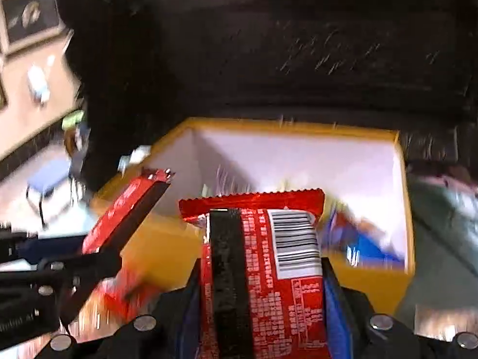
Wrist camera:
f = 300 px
When the yellow box located at <358, 165> is dragged toward the photo's centre, which side of it trails, right or left?
right
Starting from the centre of the picture, which direction leads away from the yellow box located at <358, 165>, right or left?
left
